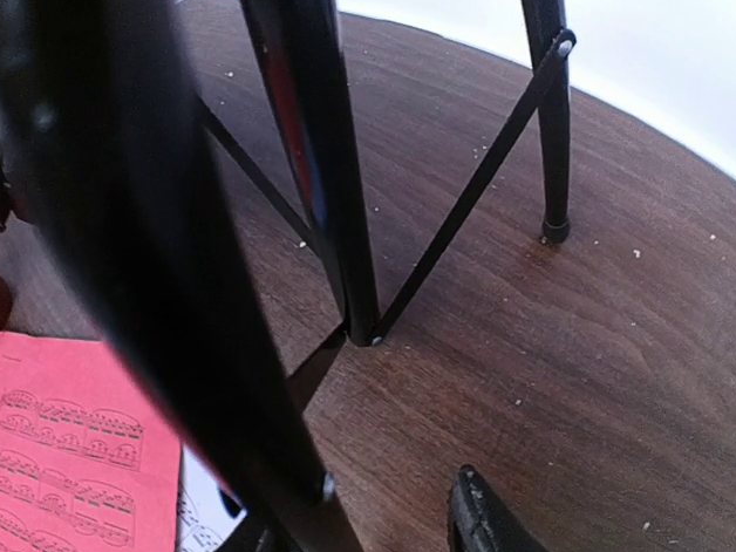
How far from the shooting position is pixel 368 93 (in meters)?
0.327

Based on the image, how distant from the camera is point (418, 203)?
0.260 meters

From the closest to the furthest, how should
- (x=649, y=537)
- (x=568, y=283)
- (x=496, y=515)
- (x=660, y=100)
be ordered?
(x=496, y=515) < (x=649, y=537) < (x=568, y=283) < (x=660, y=100)

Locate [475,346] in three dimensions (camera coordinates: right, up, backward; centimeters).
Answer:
(5.8, -3.8, -20.9)

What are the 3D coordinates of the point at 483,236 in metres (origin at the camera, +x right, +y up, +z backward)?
(0.073, 0.025, -0.243)

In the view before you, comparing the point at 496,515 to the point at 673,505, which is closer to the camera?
the point at 496,515

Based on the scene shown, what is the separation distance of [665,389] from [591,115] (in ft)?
0.792

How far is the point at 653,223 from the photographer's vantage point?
0.779ft

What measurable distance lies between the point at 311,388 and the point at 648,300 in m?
0.213

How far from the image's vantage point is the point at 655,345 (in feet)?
0.641

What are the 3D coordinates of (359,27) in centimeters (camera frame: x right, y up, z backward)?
(-1.1, 28.7, -39.8)

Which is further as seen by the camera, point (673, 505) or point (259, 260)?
point (259, 260)

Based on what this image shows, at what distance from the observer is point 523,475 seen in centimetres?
17.2

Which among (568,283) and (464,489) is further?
(568,283)

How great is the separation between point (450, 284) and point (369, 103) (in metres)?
0.183

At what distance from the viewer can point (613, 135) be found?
0.284m

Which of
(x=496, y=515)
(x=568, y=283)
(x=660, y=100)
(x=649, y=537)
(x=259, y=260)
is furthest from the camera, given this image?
(x=660, y=100)

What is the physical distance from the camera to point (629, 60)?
0.280 m

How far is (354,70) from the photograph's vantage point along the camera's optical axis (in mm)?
349

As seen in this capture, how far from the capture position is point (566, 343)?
204 mm

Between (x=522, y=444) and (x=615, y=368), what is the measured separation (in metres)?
0.072

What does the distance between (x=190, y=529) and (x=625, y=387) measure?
0.251m

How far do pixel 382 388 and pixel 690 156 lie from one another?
1.113ft
